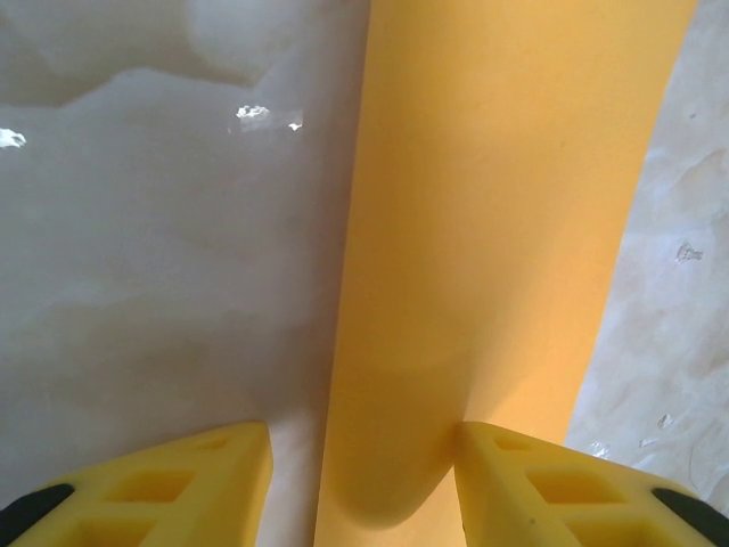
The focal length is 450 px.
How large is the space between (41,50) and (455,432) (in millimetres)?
100

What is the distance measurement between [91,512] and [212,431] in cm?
2.6

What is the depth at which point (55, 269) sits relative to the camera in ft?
0.221

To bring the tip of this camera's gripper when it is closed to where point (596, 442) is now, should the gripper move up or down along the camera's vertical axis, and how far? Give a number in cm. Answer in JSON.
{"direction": "down", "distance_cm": 2.3}

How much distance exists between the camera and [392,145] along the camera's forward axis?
0.075 meters

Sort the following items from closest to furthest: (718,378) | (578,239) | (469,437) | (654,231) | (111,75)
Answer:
(111,75) < (469,437) < (578,239) < (654,231) < (718,378)

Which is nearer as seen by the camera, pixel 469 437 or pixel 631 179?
pixel 469 437

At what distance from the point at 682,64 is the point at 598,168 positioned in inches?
1.60

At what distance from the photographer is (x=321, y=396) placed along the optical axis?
97mm

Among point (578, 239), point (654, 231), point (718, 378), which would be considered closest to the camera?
point (578, 239)

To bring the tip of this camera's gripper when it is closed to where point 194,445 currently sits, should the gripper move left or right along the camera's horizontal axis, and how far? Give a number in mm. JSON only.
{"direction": "left", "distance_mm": 29}

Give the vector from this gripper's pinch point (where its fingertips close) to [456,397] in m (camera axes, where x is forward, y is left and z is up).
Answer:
(0.003, -0.021, 0.008)

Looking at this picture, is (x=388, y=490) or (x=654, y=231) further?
(x=654, y=231)

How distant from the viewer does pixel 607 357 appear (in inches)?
5.44

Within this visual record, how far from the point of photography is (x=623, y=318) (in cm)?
13.5

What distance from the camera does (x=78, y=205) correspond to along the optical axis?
66 mm

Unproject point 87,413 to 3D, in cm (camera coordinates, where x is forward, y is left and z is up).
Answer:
(7.7, 4.7, -2.3)

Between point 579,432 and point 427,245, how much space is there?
0.104m

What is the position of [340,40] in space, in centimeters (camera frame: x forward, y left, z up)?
(7.3, 0.3, 3.9)

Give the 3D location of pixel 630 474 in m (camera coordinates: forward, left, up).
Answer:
(0.067, -0.042, -0.030)

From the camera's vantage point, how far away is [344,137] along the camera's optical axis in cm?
7.9

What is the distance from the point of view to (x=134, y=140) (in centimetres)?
6.6

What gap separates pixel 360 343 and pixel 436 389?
0.020 m

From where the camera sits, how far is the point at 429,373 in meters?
0.091

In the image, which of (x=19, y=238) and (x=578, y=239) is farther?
(x=578, y=239)

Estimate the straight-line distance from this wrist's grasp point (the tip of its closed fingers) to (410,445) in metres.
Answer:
0.011
